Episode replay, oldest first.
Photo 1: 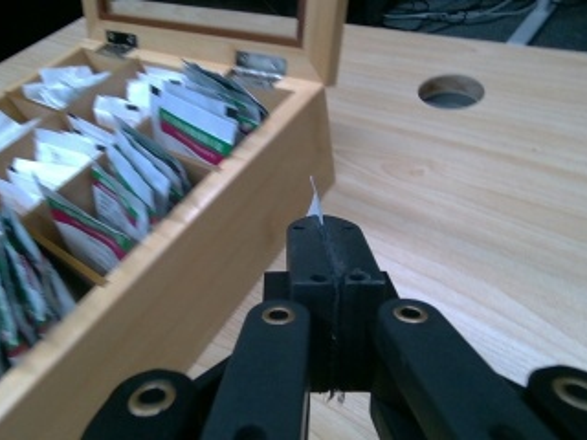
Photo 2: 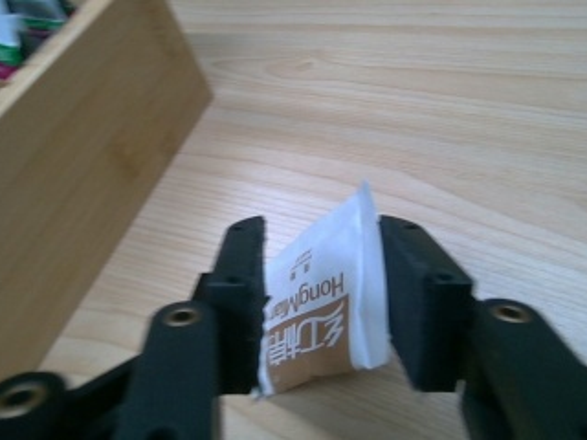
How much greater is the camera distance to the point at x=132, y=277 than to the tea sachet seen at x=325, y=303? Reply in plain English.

Behind the tea sachet seen at x=325, y=303, at a greater camera distance, sits the point at x=132, y=277, by 78 mm.

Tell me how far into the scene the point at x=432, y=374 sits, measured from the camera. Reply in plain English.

From the lens, the point at x=432, y=374 is about 76 mm away.

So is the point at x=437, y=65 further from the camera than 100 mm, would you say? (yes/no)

yes

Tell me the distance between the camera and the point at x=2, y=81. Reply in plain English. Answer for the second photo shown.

Measured from the camera, the point at x=2, y=81 is 140 mm away.

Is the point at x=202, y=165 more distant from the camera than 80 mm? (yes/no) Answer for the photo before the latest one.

yes

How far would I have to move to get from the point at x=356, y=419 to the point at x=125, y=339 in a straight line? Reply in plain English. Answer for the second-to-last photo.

The distance separating the point at x=356, y=419 and the point at x=125, y=339 is roughly 106 mm.

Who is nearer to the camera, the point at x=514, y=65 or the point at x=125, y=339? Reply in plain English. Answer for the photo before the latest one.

Between the point at x=514, y=65 and the point at x=125, y=339, the one more in the foreground is the point at x=125, y=339.

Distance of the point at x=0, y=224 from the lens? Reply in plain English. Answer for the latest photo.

Measured from the camera, the point at x=0, y=224 is 136 mm away.

